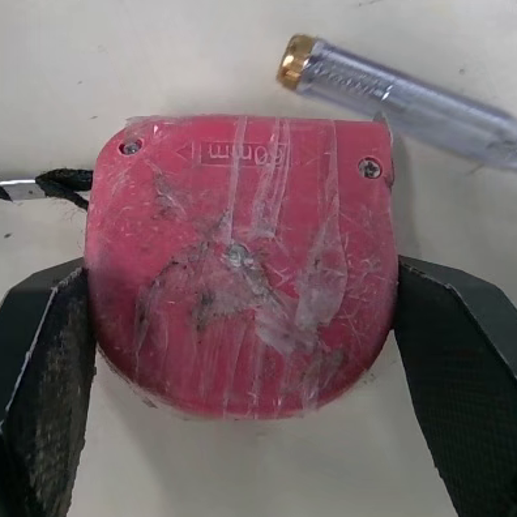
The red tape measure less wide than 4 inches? Yes.
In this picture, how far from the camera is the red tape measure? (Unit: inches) It's about 3.4 inches away.
